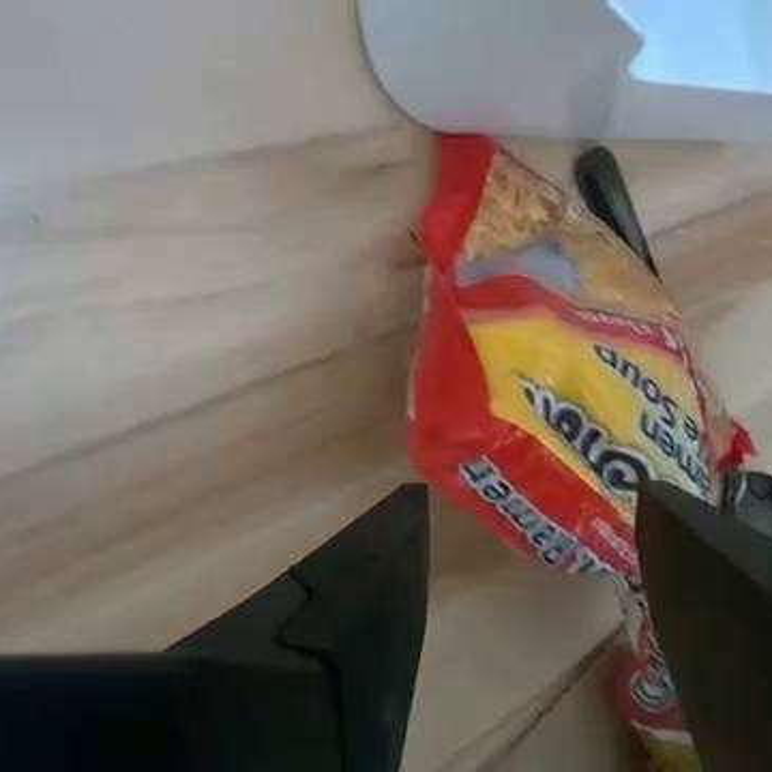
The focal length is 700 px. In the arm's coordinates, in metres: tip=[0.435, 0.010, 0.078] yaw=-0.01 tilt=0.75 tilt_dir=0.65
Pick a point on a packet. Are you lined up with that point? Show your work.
Packet: pixel (552, 432)
Spot straight below the gripper: (320, 490)
Offset right in the picture ≈ 0.024 m
Offset up in the picture ≈ 0.014 m
Picture right, in the arm's axes = (cos(yaw), sin(yaw)) = (cos(-0.01), sin(-0.01)) = (1.000, -0.010)
Picture up, in the arm's axes = (-sin(yaw), cos(yaw)) = (0.010, 1.000)
Move = offset right × picture right + offset up × picture up = 0.024 × (1.000, -0.010) + 0.014 × (0.010, 1.000) = (0.024, 0.014) m
Goal = tip + move = (0.435, 0.010) + (0.024, 0.014) = (0.459, 0.024) m
Distance to move = √(0.024² + 0.014²) = 0.028 m
Lined up (within 0.02 m)? 0.028 ≥ 0.02, so no
